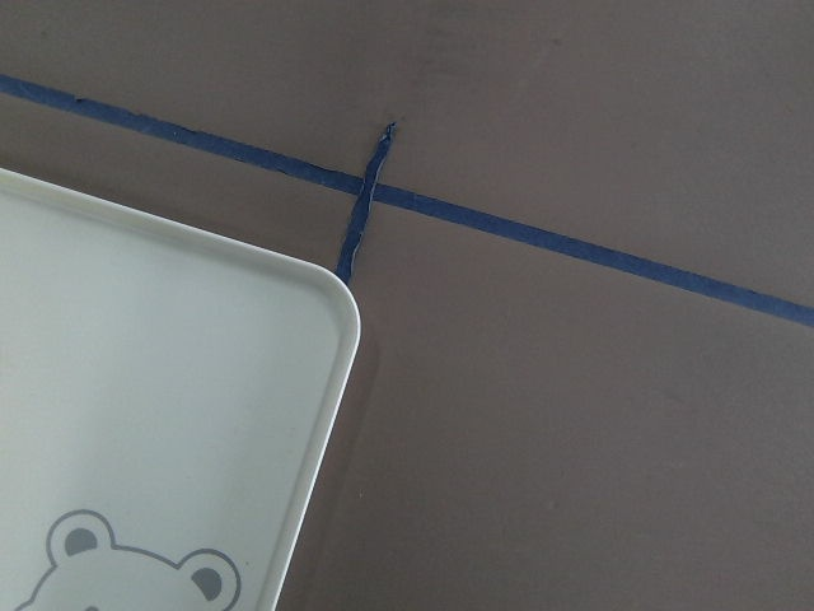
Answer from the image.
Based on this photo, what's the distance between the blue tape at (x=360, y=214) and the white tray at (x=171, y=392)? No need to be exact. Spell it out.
Fourteen centimetres

